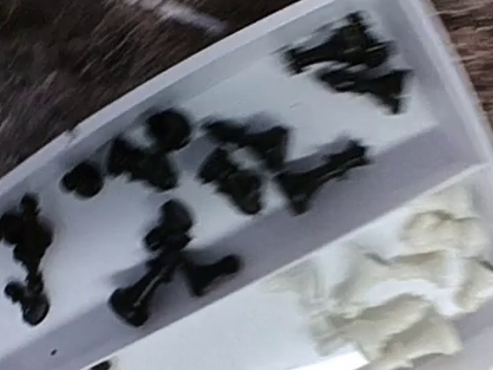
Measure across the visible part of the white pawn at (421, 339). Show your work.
True size ≈ 3.5 cm
Opposite edges: (381, 354), (454, 328)
Size in the image = √((454 - 381)² + (354 - 328)²) = 77 px
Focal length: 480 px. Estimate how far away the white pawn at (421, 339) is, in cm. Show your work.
Depth = focal length · true size / size in the image = 480 · 3.5 / 77 = 21.8 cm
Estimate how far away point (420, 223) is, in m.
0.202
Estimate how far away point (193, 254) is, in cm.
20.5
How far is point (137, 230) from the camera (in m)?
0.204
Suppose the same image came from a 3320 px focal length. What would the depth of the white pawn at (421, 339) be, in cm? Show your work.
Depth = focal length · true size / size in the image = 3320 · 3.5 / 77 = 150.9 cm
